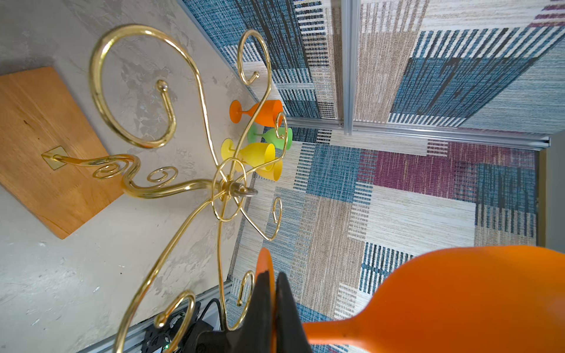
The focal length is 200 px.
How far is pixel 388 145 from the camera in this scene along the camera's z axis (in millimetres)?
776

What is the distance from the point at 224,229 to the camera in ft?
2.513

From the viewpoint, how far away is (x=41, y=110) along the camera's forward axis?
0.276m

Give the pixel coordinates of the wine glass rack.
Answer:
(228, 187)

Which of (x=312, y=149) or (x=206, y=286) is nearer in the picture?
(x=206, y=286)

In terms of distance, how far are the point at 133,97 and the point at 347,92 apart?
1.725 feet

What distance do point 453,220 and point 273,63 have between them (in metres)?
0.759

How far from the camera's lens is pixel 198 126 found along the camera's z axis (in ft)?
1.854

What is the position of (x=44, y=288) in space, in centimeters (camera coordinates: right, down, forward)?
(-37.0, 18.2, 32.3)

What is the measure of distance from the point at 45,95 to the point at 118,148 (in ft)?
0.415

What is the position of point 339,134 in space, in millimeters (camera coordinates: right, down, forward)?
(298, -146, 860)

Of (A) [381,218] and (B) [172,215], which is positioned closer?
(B) [172,215]

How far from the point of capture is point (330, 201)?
0.811 meters

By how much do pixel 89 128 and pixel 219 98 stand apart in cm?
35.7

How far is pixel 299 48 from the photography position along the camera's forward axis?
21.37 inches

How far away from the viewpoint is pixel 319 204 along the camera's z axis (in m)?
0.824

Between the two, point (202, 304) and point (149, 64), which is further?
point (202, 304)

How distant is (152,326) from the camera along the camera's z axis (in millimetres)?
524
